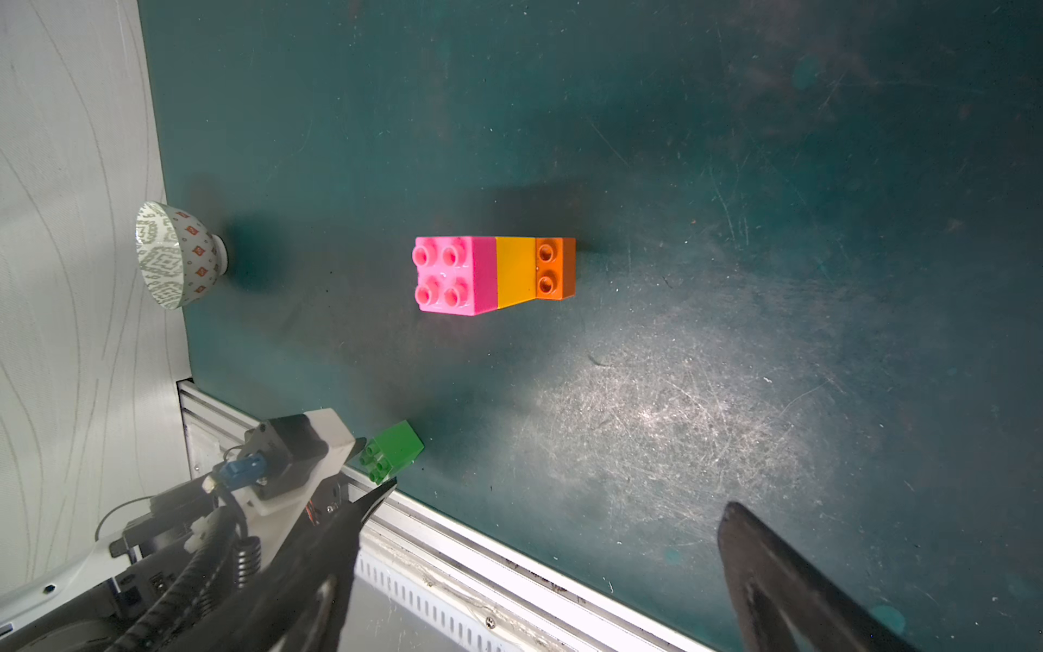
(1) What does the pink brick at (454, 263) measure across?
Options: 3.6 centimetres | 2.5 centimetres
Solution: 3.6 centimetres
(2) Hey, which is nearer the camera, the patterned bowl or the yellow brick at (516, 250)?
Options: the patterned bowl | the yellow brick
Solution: the yellow brick
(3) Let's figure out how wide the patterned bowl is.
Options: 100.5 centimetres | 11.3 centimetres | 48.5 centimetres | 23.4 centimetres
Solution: 11.3 centimetres
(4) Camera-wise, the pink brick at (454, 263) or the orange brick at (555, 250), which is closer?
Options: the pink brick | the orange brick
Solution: the pink brick
